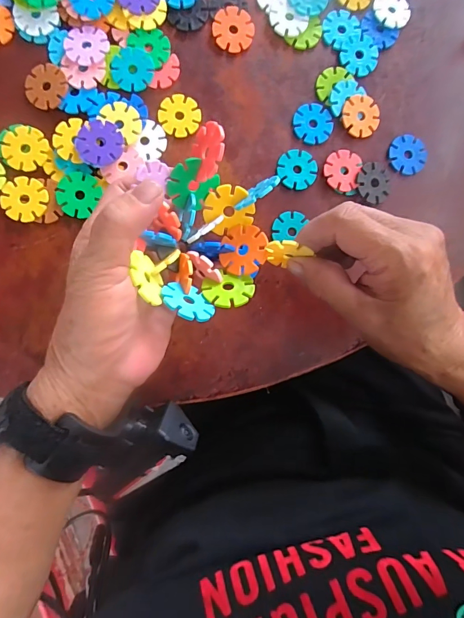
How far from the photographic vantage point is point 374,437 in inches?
12.03

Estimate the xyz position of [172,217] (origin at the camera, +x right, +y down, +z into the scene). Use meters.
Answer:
(-0.035, -0.053, 0.221)

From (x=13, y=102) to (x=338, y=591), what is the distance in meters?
0.36

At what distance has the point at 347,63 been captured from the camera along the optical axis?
30.2 cm

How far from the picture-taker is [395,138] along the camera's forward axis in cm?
30.6

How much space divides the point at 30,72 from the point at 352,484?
367 mm

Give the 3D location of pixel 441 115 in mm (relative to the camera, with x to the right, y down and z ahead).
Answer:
(175, -161, 316)

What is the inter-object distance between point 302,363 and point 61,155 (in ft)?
0.77

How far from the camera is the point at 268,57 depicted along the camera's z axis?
300mm

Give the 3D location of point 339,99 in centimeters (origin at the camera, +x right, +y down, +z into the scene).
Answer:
(8.4, -16.4, 29.8)

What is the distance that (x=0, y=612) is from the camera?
19.4cm

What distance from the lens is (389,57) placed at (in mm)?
308

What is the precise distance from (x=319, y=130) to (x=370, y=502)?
267mm

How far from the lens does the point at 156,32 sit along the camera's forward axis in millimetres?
286

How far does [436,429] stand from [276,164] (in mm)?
263

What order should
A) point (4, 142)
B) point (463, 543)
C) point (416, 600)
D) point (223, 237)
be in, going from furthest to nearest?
point (4, 142), point (223, 237), point (463, 543), point (416, 600)

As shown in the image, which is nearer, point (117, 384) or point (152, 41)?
point (117, 384)

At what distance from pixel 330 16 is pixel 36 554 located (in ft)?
1.39

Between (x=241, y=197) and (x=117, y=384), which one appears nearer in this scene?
(x=117, y=384)

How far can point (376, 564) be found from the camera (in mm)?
176

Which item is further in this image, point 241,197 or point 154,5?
point 154,5

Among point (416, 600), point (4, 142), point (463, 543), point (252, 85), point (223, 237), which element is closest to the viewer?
point (416, 600)

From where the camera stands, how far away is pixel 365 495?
0.23 meters
